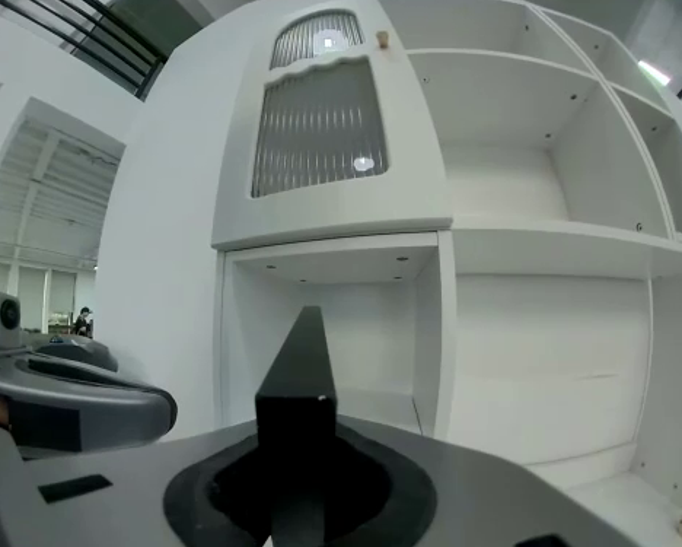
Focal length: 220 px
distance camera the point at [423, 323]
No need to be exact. 33 cm.
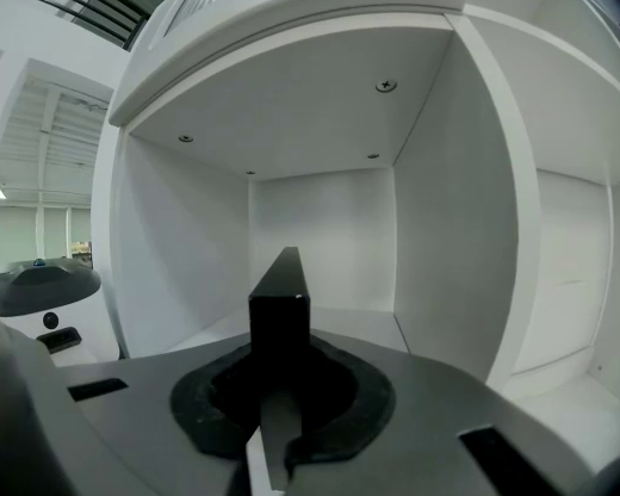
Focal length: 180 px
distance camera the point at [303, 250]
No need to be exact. 32 cm.
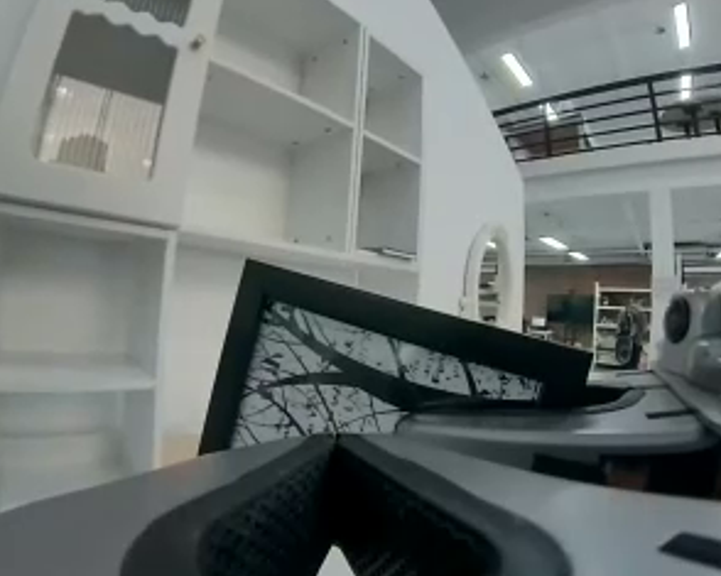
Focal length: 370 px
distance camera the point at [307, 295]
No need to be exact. 16 cm.
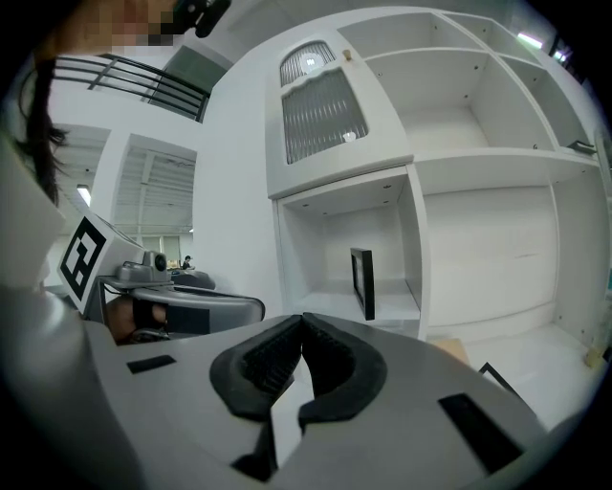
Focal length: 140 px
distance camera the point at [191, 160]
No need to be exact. 140 cm.
